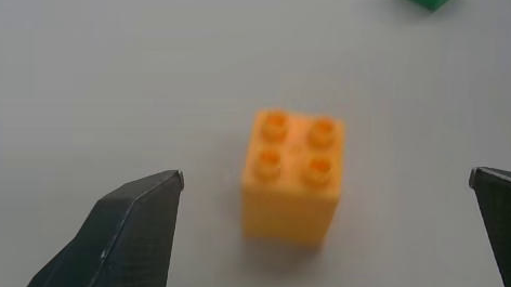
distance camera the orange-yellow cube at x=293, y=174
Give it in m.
The camera is 0.130 metres from the orange-yellow cube at x=293, y=174.

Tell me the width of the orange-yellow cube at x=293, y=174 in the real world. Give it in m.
It's about 0.030 metres across.

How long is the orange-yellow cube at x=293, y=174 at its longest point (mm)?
43 millimetres.

